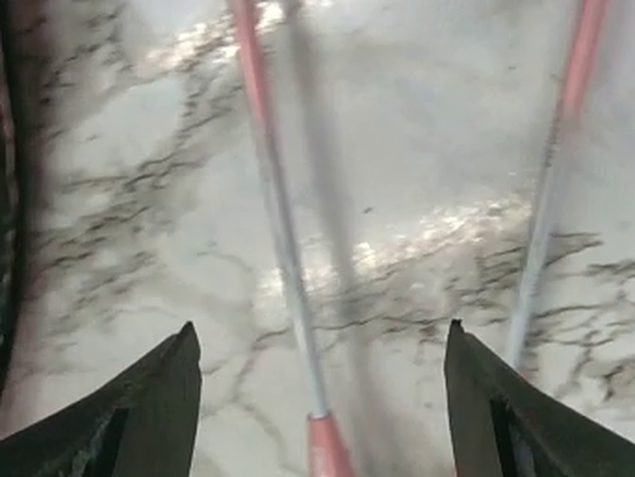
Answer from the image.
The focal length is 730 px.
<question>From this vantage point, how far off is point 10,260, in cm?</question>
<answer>29.8 cm</answer>
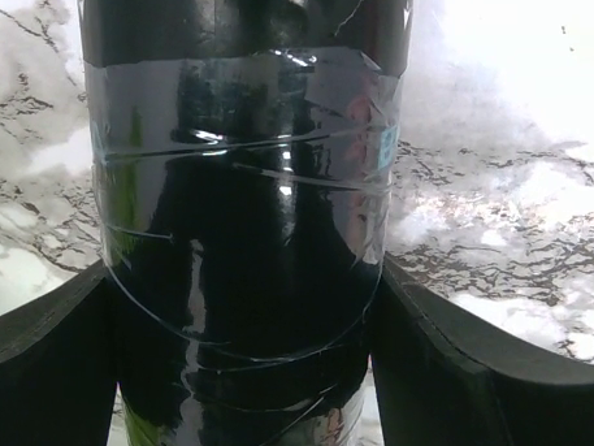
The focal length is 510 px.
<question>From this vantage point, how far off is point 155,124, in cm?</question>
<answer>8.8 cm</answer>
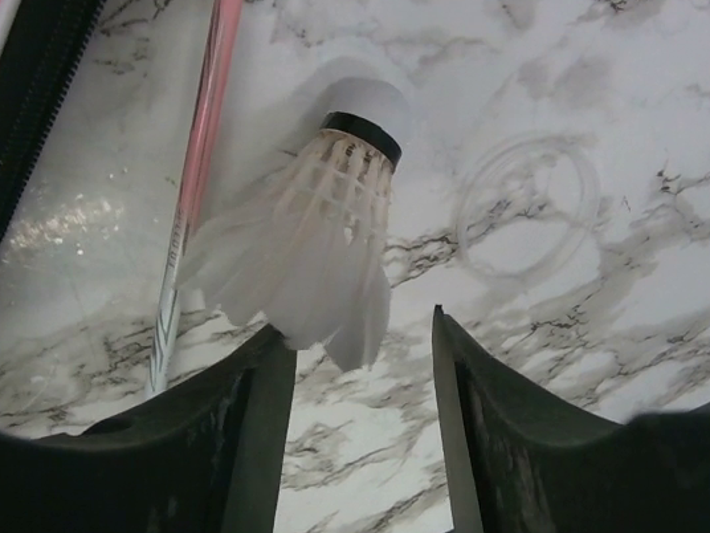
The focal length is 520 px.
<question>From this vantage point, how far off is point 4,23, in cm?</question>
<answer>9.8 cm</answer>
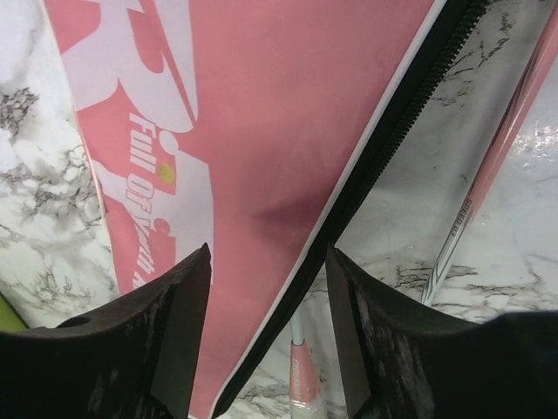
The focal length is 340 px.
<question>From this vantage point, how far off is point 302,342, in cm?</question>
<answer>21.4 cm</answer>
